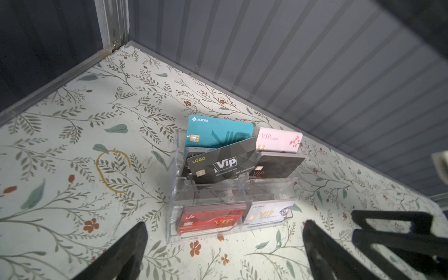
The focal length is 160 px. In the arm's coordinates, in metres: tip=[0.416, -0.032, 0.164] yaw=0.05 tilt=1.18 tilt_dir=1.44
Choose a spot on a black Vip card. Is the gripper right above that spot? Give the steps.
Black Vip card: at (222, 164)
Spot straight below the gripper: (177, 255)
Error right in the picture: about 0.026 m
Error up in the picture: about 0.083 m
Picture right, in the arm's axes = (cos(yaw), sin(yaw)) = (cos(0.05), sin(0.05)) = (0.999, 0.050)
Picture up, in the arm's axes = (-sin(yaw), cos(yaw)) = (-0.050, 0.999)
Move = error right * picture right + error up * picture up = 0.026 * (0.999, 0.050) + 0.083 * (-0.050, 0.999) = (0.022, 0.084) m
Target = tip + move = (0.416, -0.032) + (0.022, 0.084) = (0.438, 0.052) m
Length of the move = sqrt(0.022^2 + 0.084^2) = 0.087 m
Lined up (within 0.02 m)? 0.087 >= 0.02, so no
